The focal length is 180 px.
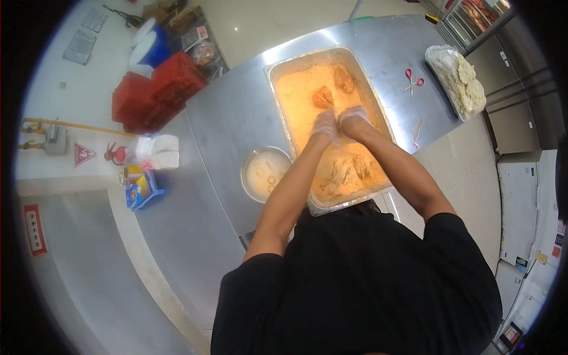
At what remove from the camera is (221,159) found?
2.378ft

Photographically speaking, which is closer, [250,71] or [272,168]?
[272,168]

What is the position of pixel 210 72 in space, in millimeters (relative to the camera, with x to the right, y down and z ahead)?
(-881, -1098, 1493)

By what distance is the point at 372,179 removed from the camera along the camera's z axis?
610 millimetres

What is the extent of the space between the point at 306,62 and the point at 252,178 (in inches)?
18.86

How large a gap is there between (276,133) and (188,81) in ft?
3.197

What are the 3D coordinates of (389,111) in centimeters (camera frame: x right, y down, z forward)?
(38.3, -27.3, 62.8)

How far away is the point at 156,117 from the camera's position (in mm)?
1073

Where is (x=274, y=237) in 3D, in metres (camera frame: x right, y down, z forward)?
(-0.038, 0.108, 0.319)

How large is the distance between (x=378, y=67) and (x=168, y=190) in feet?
3.850

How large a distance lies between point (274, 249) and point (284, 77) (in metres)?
0.586

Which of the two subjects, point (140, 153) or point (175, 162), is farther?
point (175, 162)

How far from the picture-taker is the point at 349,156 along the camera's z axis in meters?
0.602

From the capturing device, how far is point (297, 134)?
63.7 cm

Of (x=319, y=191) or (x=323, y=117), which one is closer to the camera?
(x=323, y=117)

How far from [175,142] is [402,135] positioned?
38.94 inches

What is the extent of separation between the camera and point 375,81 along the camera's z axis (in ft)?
2.088

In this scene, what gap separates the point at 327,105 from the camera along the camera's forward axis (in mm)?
606

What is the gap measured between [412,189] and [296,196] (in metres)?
0.239

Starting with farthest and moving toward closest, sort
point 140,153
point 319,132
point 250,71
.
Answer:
point 250,71 → point 140,153 → point 319,132

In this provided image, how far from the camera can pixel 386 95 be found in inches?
24.75

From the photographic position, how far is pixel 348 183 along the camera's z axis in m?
0.607

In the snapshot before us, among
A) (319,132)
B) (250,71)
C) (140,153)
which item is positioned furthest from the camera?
(250,71)
